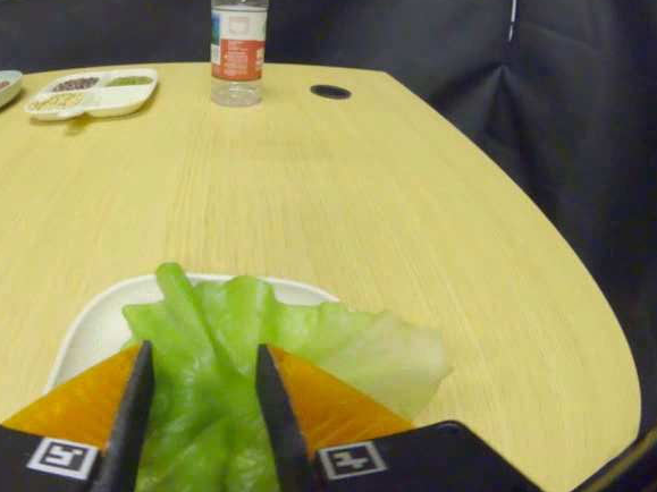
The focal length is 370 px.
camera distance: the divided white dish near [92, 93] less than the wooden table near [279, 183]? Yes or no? no
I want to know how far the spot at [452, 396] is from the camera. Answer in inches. 6.9in
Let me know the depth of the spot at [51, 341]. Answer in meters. 0.142m
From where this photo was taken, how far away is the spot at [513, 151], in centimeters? 74.8cm
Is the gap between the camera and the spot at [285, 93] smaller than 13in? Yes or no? no
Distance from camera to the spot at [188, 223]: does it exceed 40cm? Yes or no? no
